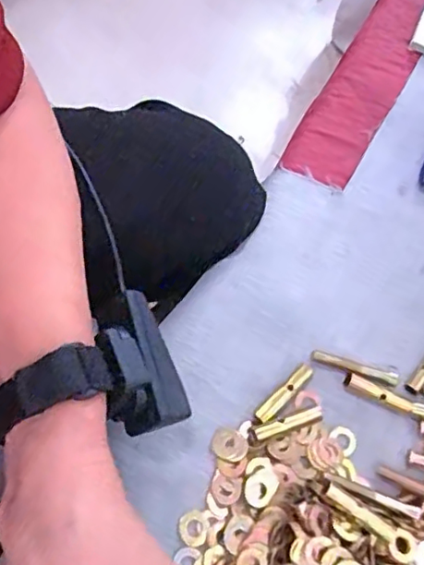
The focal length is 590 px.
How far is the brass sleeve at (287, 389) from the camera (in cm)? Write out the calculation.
Endpoints: (311, 367), (256, 422)
Physical size ≈ 4.6 cm
Apparent size = √((311 − 256)² + (422 − 367)²) = 78 px
Depth = focal length × physical size ÷ apparent size = 590 × 4.6 ÷ 78 = 34.8 cm
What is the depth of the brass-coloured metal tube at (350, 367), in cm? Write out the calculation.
Endpoints: (312, 352), (399, 380)
Physical size ≈ 5.5 cm
Apparent size = √((399 − 312)² + (380 − 352)²) = 91 px
Depth = focal length × physical size ÷ apparent size = 590 × 5.5 ÷ 91 = 35.7 cm
